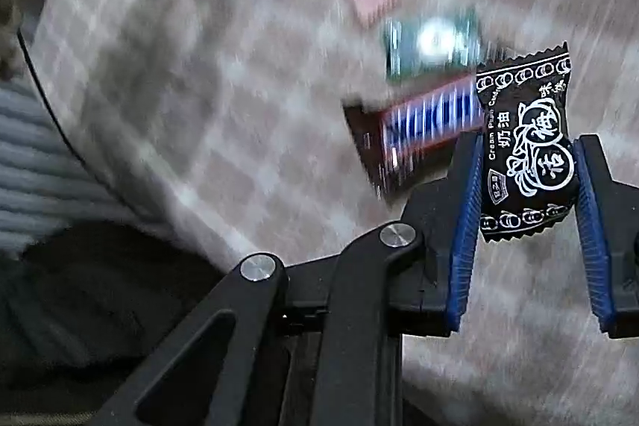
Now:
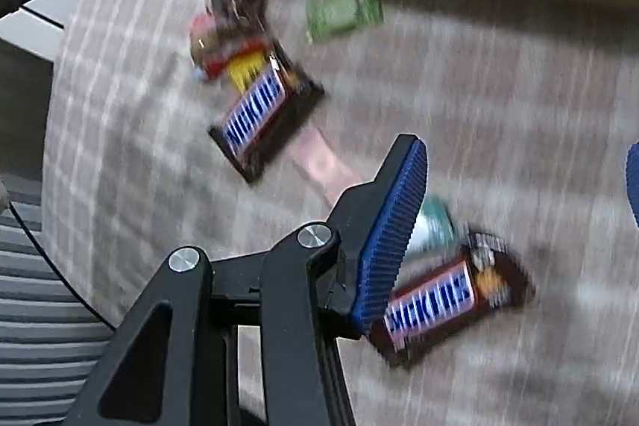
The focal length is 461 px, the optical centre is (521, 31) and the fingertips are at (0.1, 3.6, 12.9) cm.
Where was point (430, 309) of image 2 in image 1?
[440, 118]
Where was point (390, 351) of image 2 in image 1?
[380, 171]
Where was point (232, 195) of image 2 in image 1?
[251, 3]
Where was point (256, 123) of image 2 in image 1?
out of view
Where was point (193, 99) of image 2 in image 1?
out of view
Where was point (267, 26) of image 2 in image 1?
out of view
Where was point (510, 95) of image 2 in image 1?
out of view
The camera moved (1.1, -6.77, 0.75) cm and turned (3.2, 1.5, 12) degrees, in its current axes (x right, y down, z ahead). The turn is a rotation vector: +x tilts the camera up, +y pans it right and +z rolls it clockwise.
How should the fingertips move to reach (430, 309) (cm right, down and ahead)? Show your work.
In image 1: (440, 118)
Lens distortion: too large to triangulate
Depth by eye ~ 16.8 cm
Right of the camera ~ -3.9 cm
Down from the camera ~ 11.9 cm
Offset = (right, down, depth) - fingertips = (-3.9, 11.9, 16.8) - (0.1, 3.6, 12.9) = (-4.0, 8.3, 3.9) cm
Between the fingers? no
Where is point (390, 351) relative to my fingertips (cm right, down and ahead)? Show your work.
In image 1: (380, 171)
Lens distortion: too large to triangulate
Depth by eye ~ 16.9 cm
Right of the camera ~ -6.1 cm
Down from the camera ~ 14.8 cm
Offset = (right, down, depth) - fingertips = (-6.1, 14.8, 16.9) - (0.1, 3.6, 12.9) = (-6.2, 11.2, 4.0) cm
Between the fingers? no
